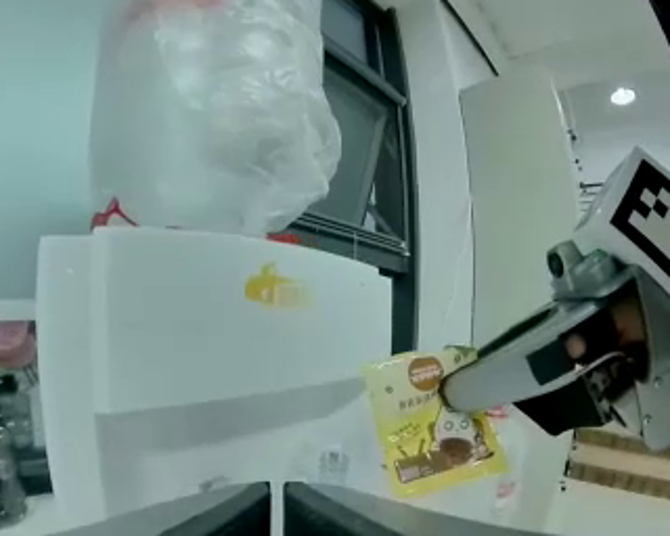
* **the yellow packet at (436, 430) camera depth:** 19 cm.
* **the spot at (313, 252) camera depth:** 26 cm.
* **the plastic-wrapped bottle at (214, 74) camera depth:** 23 cm.
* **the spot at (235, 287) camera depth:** 20 cm.
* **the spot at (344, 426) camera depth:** 28 cm.
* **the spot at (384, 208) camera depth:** 173 cm.
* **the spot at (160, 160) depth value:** 25 cm.
